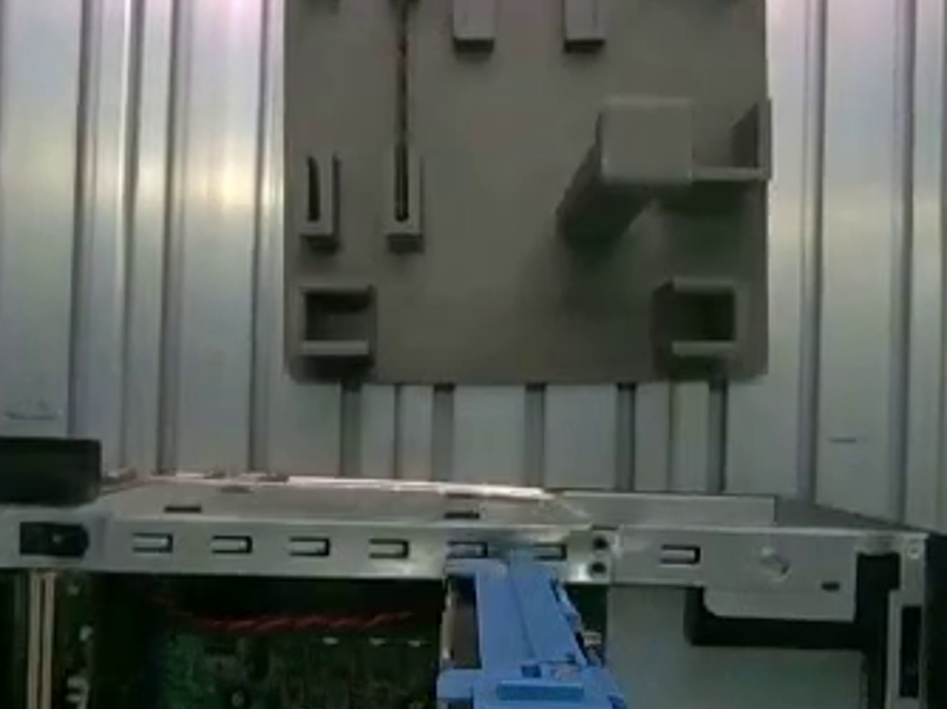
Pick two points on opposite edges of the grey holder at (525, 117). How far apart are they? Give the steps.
Physical span ≈ 20.2 cm
Edge pixels: (287, 126), (769, 126)
Span in pixels = 769 - 287 = 482 px
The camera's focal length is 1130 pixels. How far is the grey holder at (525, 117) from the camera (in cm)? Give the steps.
Depth = focal length × physical span / span in pixels = 1130 × 20.2 / 482 = 47.4 cm
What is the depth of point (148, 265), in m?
0.491
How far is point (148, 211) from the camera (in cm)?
49.2
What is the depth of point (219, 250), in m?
0.492
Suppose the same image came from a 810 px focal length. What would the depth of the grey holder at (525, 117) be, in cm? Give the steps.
Depth = focal length × physical span / span in pixels = 810 × 20.2 / 482 = 33.9 cm
